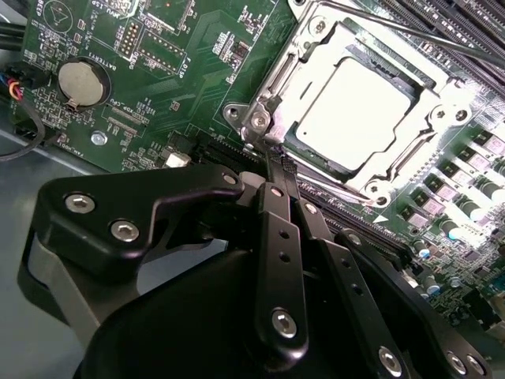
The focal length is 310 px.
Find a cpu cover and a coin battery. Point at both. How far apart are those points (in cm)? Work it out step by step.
Cpu cover: pixel (442, 103), depth ~ 14.1 cm
Coin battery: pixel (83, 83), depth ~ 14.0 cm
Gap in the image plane ~ 16.3 cm
Depth gap = 14.1 - 14.0 = 0.1 cm
Straight-line distance = sqrt(gap in the image plane**2 + depth gap**2) = sqrt(16.3**2 + 0.1**2) = 16.3 cm
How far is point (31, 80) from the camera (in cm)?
13.5
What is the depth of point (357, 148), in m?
0.150
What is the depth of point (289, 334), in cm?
6.2
